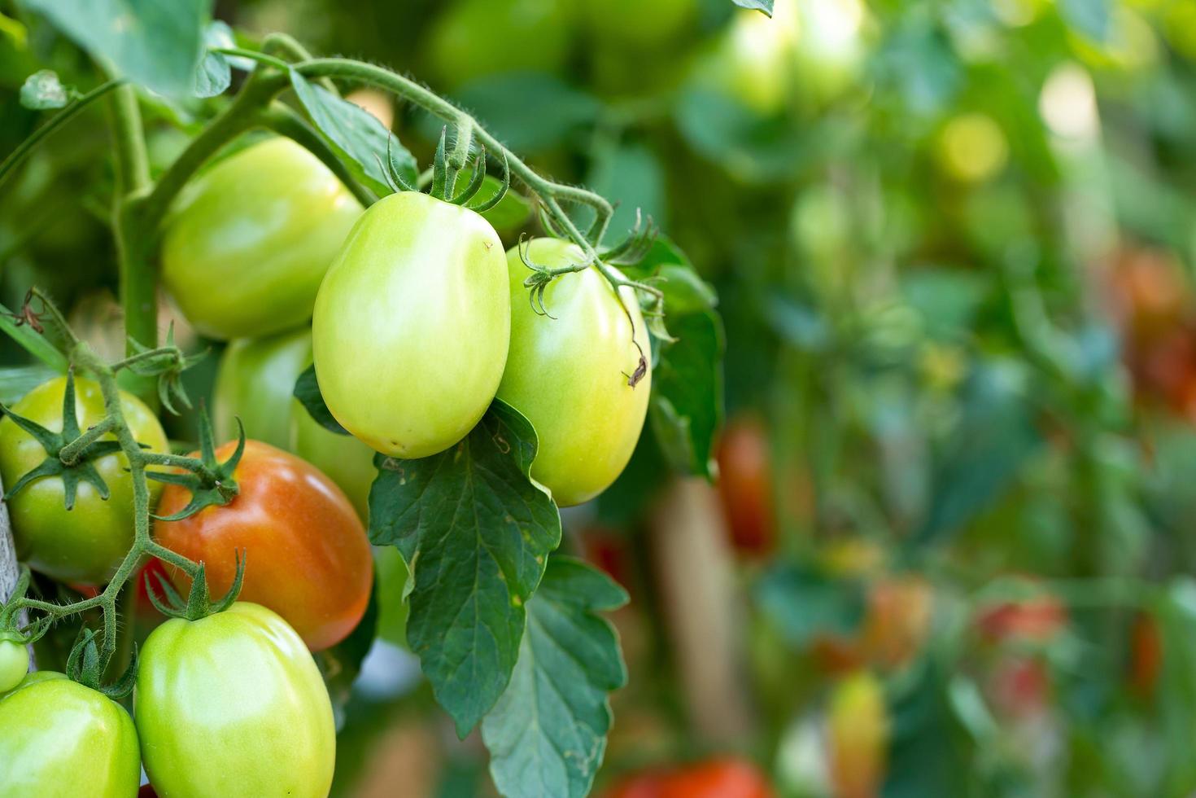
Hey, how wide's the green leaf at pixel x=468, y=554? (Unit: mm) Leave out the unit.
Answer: 44
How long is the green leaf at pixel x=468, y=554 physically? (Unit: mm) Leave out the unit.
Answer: 85
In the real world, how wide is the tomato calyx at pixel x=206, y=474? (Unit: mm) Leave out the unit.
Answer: 29
